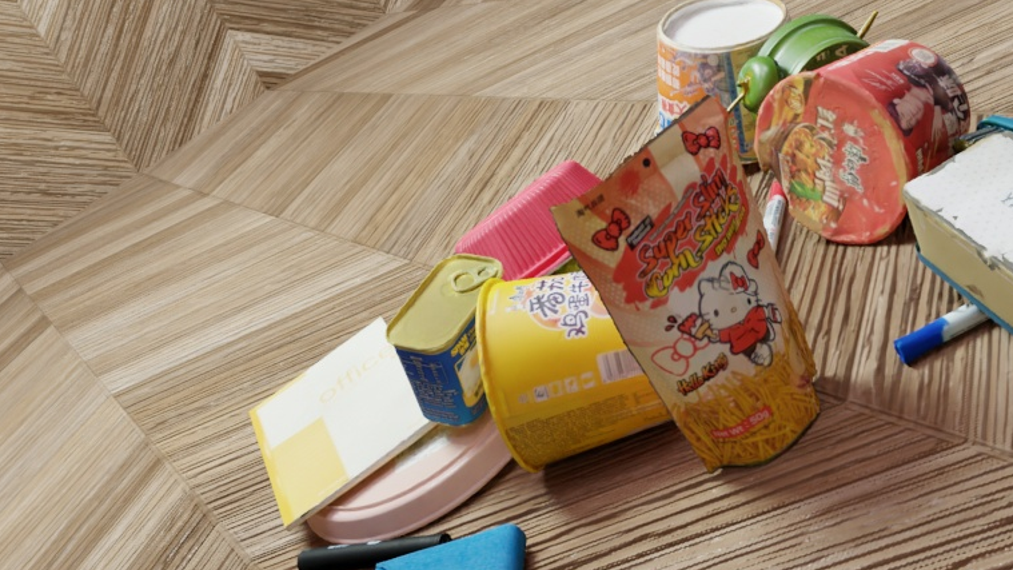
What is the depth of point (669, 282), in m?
0.703
